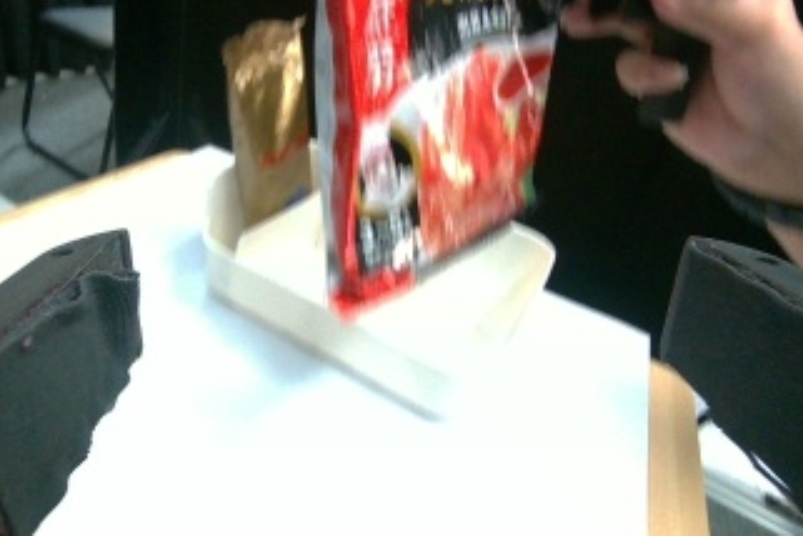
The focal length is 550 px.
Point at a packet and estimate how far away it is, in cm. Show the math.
Pixel: (258, 53)
Edge pixels: (262, 20), (272, 213)
Apparent size = √((272 - 262)² + (213 - 20)²) = 193 px
Physical size ≈ 13.9 cm
Distance from the camera = focal length × physical size / apparent size = 550 × 13.9 / 193 = 39.6 cm
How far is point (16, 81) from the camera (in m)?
2.29
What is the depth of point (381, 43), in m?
0.22
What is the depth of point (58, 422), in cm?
6.7
